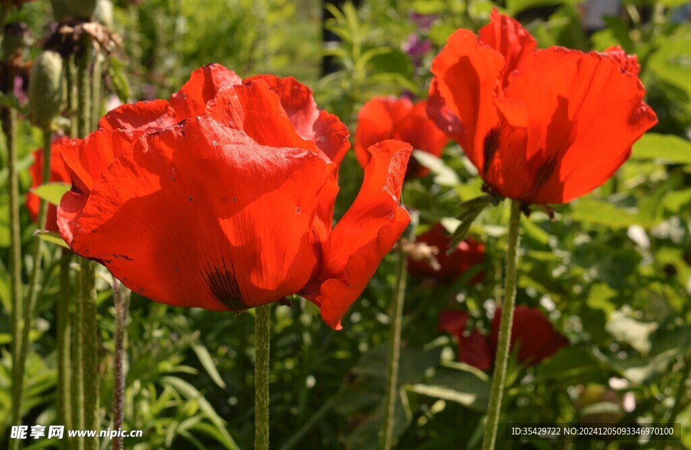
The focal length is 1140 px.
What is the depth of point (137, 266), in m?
0.380
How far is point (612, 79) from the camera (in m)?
0.474
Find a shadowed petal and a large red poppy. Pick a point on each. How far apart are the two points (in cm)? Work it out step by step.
Shadowed petal: pixel (362, 233), depth ≈ 39.2 cm
Large red poppy: pixel (233, 198), depth ≈ 37.1 cm
Gap across the image ≈ 4.4 cm
Depth gap = 39.2 − 37.1 = 2.1 cm
Total distance = √(gap across the image² + depth gap²) = √(4.4² + 2.1²) = 4.9 cm
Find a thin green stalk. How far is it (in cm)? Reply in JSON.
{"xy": [15, 260], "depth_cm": 56.2}
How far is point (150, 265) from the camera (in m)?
0.381
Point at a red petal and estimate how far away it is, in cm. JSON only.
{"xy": [204, 217], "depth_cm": 37.3}
